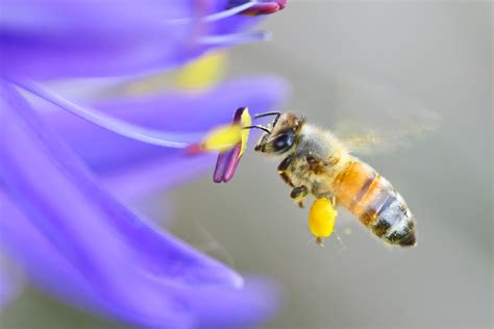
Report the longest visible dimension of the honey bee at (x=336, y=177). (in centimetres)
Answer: 1.4 centimetres
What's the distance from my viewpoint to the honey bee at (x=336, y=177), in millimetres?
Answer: 104 millimetres
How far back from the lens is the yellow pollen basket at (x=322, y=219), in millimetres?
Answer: 99 millimetres
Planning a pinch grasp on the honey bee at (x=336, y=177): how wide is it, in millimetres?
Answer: 5 millimetres
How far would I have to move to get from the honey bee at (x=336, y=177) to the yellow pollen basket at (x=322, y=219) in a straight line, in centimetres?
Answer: 0.5 centimetres
